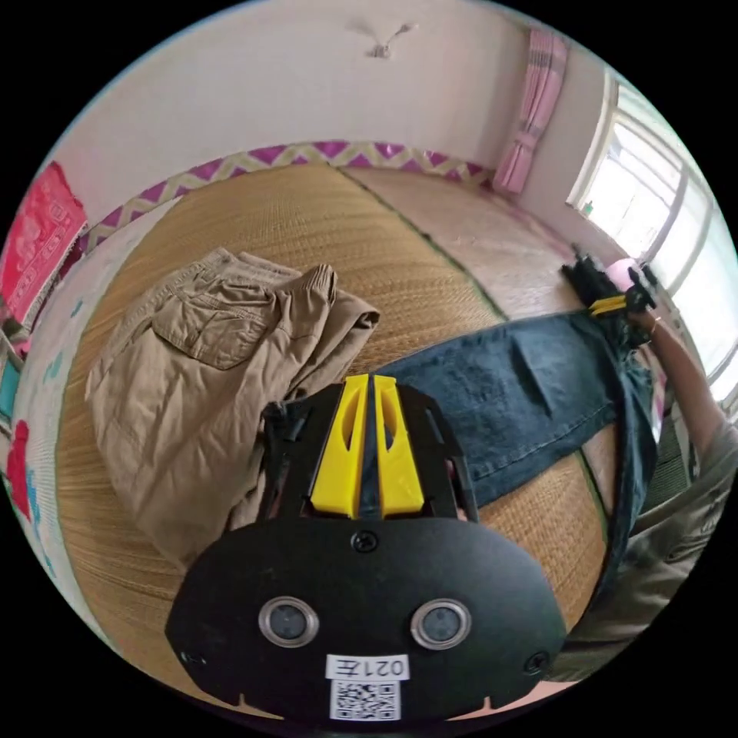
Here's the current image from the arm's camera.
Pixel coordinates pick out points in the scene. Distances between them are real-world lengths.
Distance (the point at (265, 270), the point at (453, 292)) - 38.8 centimeters
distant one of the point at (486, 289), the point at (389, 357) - The point at (486, 289)
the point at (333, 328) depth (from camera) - 30.6 centimeters
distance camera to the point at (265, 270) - 34.1 centimeters
